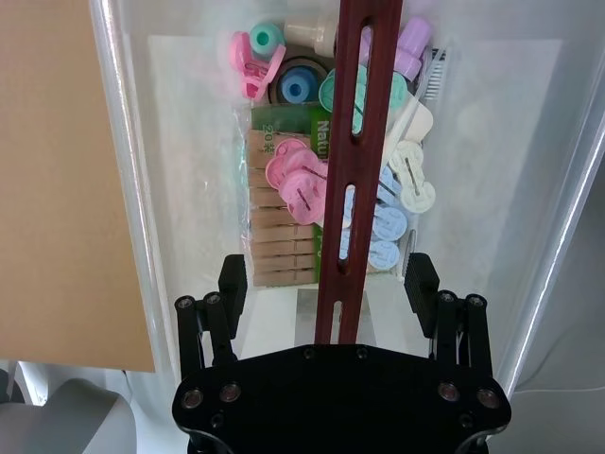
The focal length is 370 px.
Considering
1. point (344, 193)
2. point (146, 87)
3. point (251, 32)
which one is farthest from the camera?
point (146, 87)

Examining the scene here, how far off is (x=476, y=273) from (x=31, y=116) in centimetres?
44.9

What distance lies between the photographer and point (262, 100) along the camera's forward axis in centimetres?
27.4

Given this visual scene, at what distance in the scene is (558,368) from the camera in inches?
44.15

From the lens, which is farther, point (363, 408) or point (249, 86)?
point (249, 86)

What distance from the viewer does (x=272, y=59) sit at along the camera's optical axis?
0.817ft

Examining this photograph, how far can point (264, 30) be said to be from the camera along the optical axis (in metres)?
0.241

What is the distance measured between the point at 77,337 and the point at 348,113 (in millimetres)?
485

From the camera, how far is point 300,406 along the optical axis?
0.105 meters

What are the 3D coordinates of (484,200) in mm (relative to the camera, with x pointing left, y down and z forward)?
(-158, -23, 317)

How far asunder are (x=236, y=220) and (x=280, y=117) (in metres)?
0.096

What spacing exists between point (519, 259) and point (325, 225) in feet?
0.907

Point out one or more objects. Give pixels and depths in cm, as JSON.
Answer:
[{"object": "bar", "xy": [354, 142], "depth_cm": 13.0}]

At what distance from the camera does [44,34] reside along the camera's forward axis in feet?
1.047

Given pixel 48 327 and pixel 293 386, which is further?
pixel 48 327

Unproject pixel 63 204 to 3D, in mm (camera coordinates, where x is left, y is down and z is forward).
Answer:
(251, -25, 389)

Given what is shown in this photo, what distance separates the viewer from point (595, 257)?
95.6 centimetres

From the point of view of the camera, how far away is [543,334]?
107.0 centimetres
